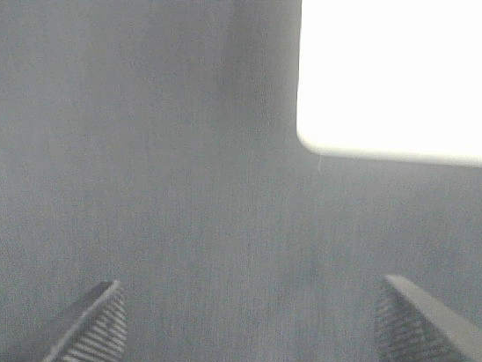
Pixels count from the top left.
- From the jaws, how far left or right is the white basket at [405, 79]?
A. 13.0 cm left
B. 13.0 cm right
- B.
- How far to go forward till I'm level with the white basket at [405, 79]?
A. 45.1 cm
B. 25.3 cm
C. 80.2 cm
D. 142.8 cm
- B.
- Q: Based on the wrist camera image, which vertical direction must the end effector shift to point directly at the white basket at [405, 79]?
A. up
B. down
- A.
